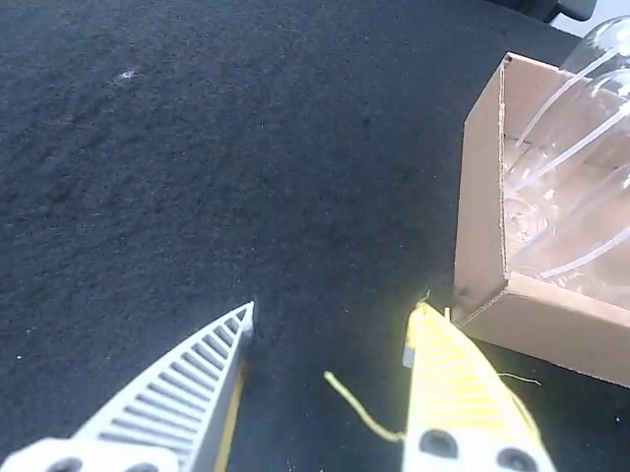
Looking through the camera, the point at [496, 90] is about 23.7 cm away.
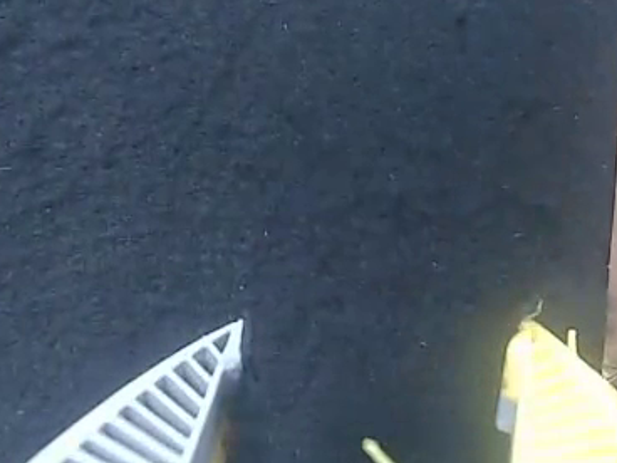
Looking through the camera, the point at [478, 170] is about 23.7 cm away.
